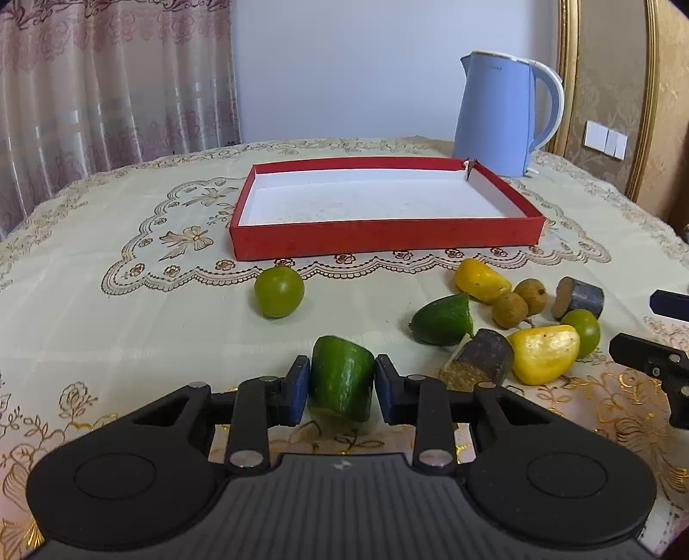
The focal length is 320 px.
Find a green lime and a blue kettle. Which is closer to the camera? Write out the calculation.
Green lime: at (278, 288), depth ≈ 20.9 cm
Blue kettle: at (496, 123), depth ≈ 46.4 cm
Comparison: 20.9 < 46.4
Answer: green lime
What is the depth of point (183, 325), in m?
0.210
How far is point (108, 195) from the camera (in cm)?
43.9
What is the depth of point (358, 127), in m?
1.188
